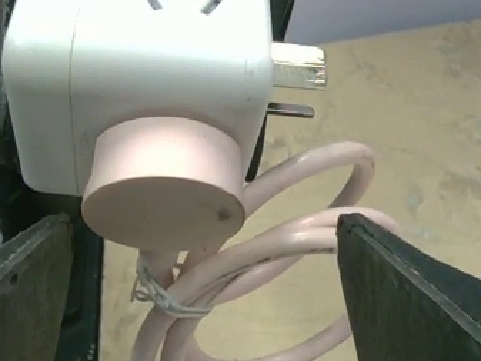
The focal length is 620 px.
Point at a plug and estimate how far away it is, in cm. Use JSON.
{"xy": [136, 60], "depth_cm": 12.8}
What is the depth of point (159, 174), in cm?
12.3
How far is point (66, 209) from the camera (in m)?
0.48
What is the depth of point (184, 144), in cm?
12.7
